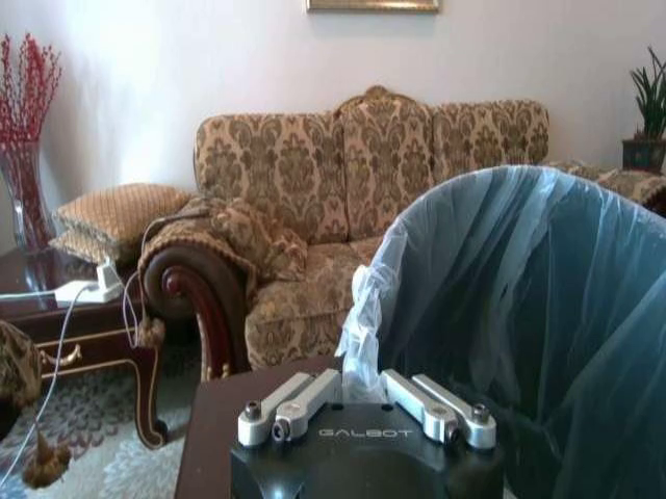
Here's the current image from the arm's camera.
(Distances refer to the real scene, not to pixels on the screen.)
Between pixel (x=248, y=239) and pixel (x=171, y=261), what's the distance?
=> 0.29 m.
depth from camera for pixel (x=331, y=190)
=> 1.79 m.
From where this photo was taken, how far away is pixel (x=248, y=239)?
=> 1.33 m.
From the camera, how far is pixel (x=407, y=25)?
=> 2.04 m.
